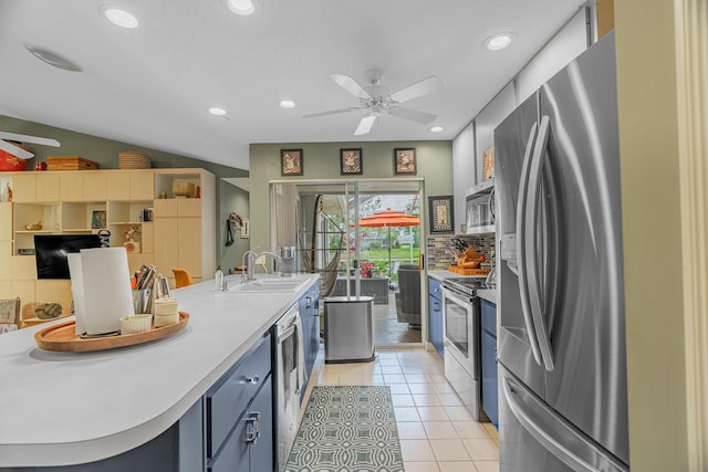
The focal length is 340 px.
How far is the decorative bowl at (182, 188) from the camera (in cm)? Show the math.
Edges: (172, 188), (196, 188)
True size ≈ 34.9 cm
Apparent size = 196 − 172 = 24 px
Distance = focal length × true size ÷ apparent size = 340 × 34.9 ÷ 24 = 494.4 cm
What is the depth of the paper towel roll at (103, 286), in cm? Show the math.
Edges: (103, 248), (109, 333)
True size ≈ 27.1 cm
Apparent size = √((109 − 103)² + (333 − 248)²) = 85 px
Distance = focal length × true size ÷ apparent size = 340 × 27.1 ÷ 85 = 108.4 cm
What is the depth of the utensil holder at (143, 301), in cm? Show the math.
Edges: (141, 289), (141, 314)
True size ≈ 9.1 cm
Apparent size = 314 − 289 = 25 px
Distance = focal length × true size ÷ apparent size = 340 × 9.1 ÷ 25 = 123.8 cm
